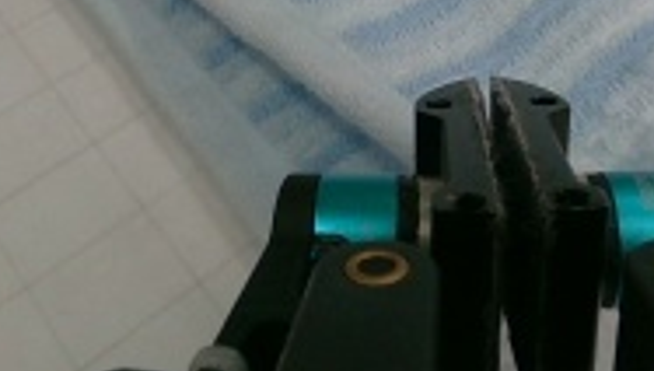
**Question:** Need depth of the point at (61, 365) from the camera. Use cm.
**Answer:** 13.3 cm

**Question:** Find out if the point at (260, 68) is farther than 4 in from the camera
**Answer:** Yep

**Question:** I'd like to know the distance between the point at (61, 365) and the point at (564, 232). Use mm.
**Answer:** 92 mm

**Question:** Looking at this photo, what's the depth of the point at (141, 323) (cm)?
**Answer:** 13.5 cm

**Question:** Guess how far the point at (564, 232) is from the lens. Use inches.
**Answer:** 3.0 in

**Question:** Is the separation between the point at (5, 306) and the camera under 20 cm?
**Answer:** Yep

